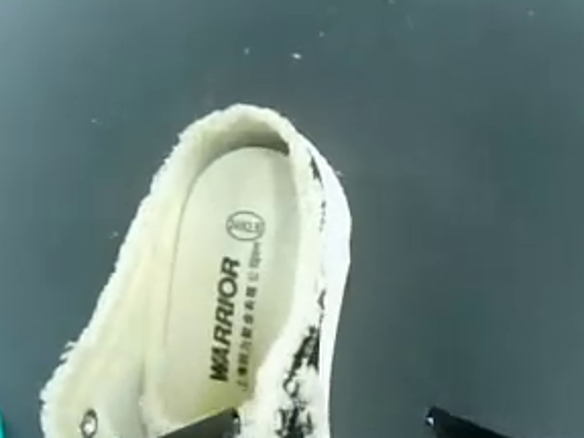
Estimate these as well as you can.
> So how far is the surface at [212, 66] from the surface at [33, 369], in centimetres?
Around 21.3 centimetres.
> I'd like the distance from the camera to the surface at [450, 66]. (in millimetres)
Around 193 millimetres.
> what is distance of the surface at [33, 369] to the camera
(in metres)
Around 0.225 metres.
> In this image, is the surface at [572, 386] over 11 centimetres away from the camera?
Yes.
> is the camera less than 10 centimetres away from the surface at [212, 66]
No.
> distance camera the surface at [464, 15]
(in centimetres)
Around 19.7 centimetres.
